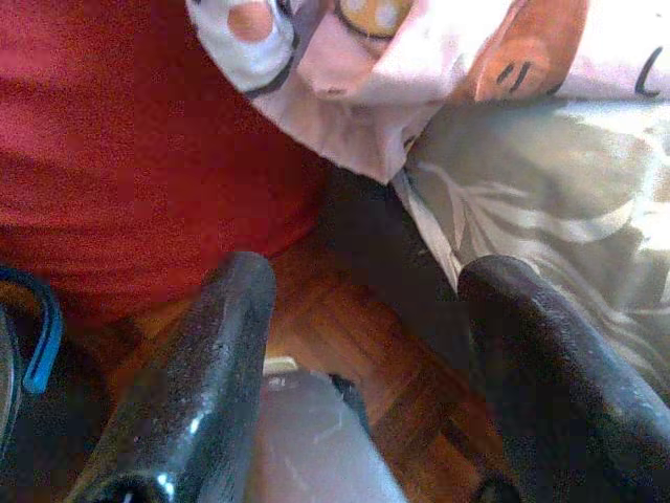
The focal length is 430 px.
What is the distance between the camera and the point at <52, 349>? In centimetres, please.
33.8
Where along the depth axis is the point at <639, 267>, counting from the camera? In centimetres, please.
27.8
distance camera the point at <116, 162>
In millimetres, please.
346
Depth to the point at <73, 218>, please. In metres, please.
0.371
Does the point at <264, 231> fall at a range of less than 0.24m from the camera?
No
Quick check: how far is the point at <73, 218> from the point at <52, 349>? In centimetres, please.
11.3
